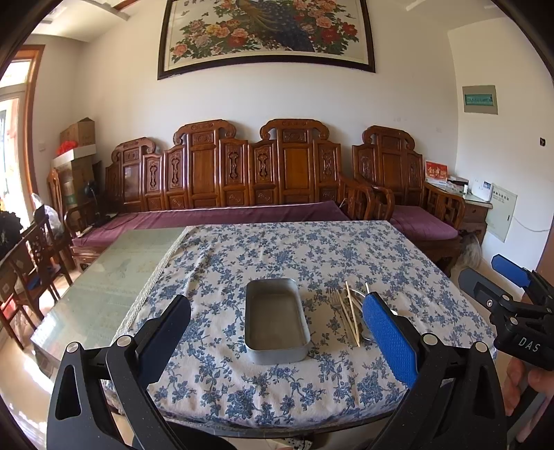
What is the distance between the camera and the spot at (191, 177) (metres)?
~1.53m
Could you figure out which of the spot at (295, 352) and the spot at (360, 155) is farther away?
the spot at (360, 155)
What's the front-to-back distance from the spot at (200, 364) to the spot at (456, 197), relative to the camera (metres)?
~0.77m
Report the point-to-point distance between the spot at (360, 155) and the spot at (262, 209). Report lengths in metres.
~0.89m
So how far is the spot at (191, 177) from the spot at (456, 197) (metres)?
~2.02m
